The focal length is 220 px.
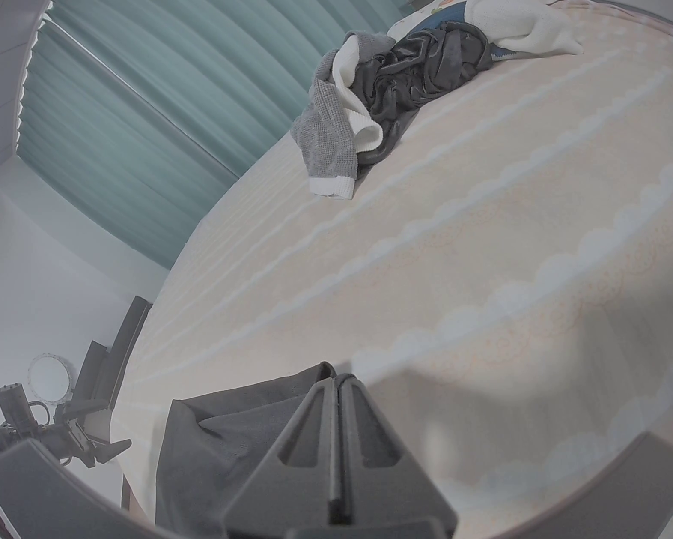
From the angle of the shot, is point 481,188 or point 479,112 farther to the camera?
point 479,112

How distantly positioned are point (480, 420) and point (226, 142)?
5.869 ft

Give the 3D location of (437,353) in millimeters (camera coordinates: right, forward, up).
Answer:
(52, 104, -43)

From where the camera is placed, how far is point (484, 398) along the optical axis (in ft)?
0.26

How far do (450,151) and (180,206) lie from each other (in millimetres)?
2155

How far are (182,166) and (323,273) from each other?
73.63 inches

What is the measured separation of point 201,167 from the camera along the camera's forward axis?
4.717 ft

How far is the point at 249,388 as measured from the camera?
0.541ft

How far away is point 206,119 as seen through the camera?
46.81 inches

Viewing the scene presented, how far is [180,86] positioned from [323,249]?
1.71 metres

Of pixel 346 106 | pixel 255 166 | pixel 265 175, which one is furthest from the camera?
pixel 255 166

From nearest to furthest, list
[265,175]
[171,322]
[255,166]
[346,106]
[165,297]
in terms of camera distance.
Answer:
[346,106], [171,322], [265,175], [165,297], [255,166]

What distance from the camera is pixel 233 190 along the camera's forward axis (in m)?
1.06

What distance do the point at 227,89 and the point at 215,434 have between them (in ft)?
5.48

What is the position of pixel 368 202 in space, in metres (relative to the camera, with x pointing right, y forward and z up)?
(0.032, 0.213, 0.066)

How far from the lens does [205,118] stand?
1.18 m

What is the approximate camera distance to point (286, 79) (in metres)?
1.07

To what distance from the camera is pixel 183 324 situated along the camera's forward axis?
415 millimetres

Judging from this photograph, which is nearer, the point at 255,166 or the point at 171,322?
the point at 171,322

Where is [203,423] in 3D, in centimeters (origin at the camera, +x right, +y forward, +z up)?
(-12.9, 17.0, -15.1)

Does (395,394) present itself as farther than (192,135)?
No

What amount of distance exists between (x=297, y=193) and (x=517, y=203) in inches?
12.30

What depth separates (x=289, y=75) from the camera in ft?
3.45
